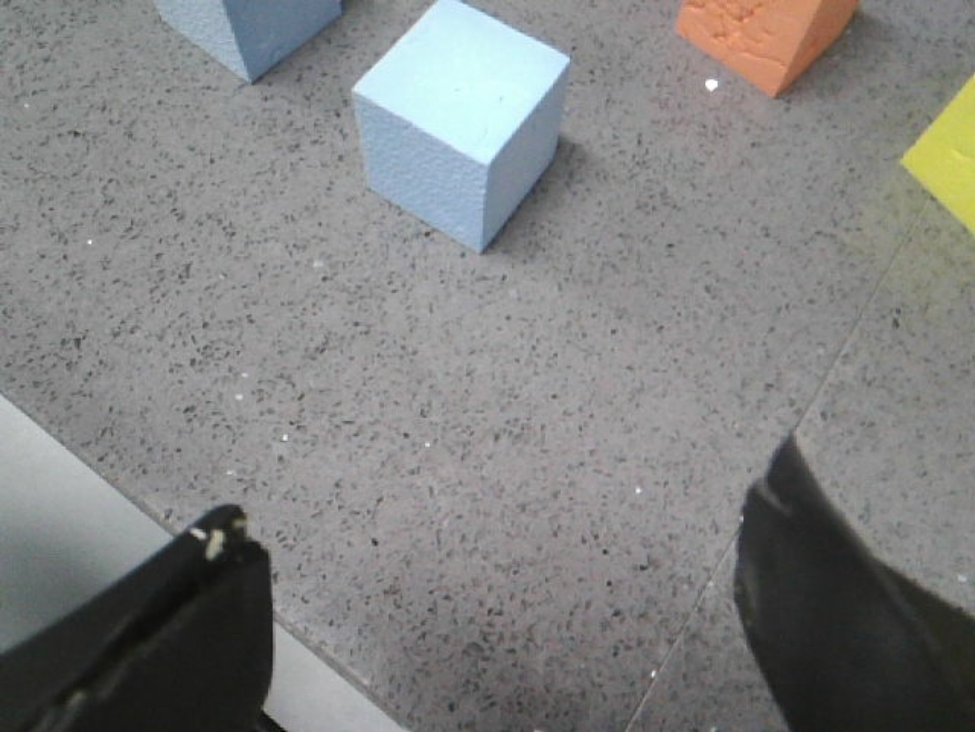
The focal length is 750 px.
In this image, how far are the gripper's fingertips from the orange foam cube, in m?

roughly 0.300 meters

